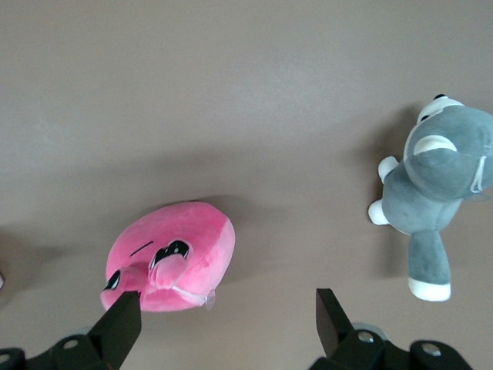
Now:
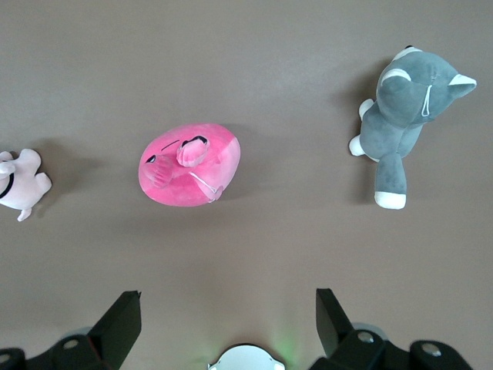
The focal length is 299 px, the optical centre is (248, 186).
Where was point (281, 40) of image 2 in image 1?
[277, 91]
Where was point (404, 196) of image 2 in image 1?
[448, 286]
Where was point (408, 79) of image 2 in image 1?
[453, 150]
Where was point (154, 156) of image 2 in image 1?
[118, 274]
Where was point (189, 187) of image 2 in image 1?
[170, 300]
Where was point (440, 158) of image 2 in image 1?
[480, 218]
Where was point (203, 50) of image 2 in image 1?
[181, 109]
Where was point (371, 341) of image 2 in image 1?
on the gripper
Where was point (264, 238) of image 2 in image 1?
[271, 325]
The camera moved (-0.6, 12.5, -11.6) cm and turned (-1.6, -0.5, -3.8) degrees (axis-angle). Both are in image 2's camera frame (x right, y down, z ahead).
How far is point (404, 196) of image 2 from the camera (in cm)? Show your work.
In image 1: (448, 286)
Lens distortion: small
Without the rotation = (448, 286) rotated by (1.6, 0.5, 3.8) degrees = (443, 290)
Parallax in y = 290 - 196 = 94 px
Pixels from centre = 290 - 186 = 104 px
Depth = (focal length * move down - pixels from centre * move ahead) / parallax = (299 * 12.5 - 104 * (-11.6)) / 94 = (3737.5 - (-1206.4)) / 94 = 4943.9 / 94 = 52.6 cm
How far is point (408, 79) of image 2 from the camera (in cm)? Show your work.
In image 1: (453, 150)
Lens distortion: small
Without the rotation = (453, 150) rotated by (1.6, 0.5, 3.8) degrees = (460, 155)
Parallax in y = 155 - 79 = 76 px
Pixels from centre = 155 - 186 = -31 px
Depth = (focal length * move down - pixels from centre * move ahead) / parallax = (299 * 12.5 - (-31) * (-11.6)) / 76 = (3737.5 - 359.6) / 76 = 3377.9 / 76 = 44.4 cm
